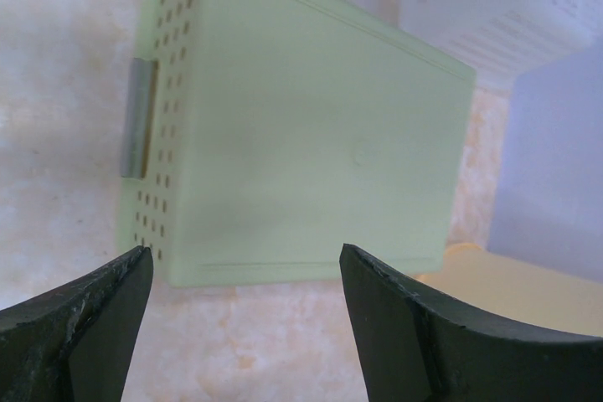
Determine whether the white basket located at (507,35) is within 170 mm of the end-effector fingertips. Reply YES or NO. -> NO
